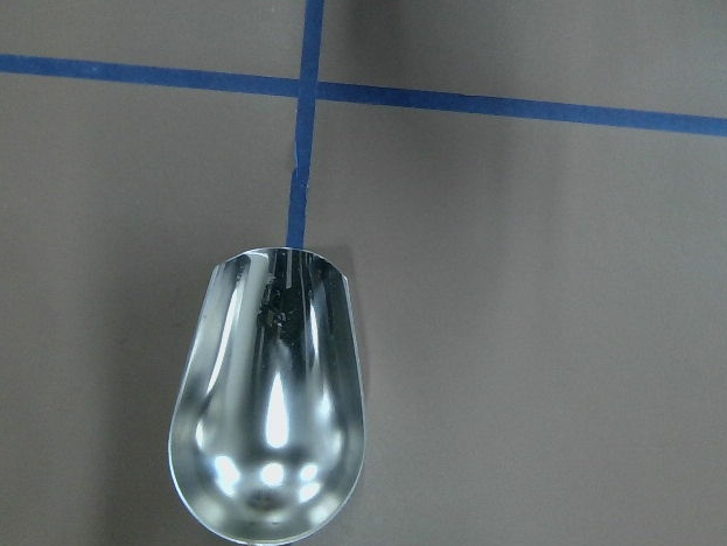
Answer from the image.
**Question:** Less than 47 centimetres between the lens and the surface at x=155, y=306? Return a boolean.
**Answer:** True

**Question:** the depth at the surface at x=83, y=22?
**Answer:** Looks like 29.7 centimetres.

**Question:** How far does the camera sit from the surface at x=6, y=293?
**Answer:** 30.4 centimetres or so.

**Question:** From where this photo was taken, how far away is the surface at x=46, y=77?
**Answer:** Roughly 29.8 centimetres.

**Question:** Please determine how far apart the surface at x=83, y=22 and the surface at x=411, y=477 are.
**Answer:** Looks like 31.4 centimetres.

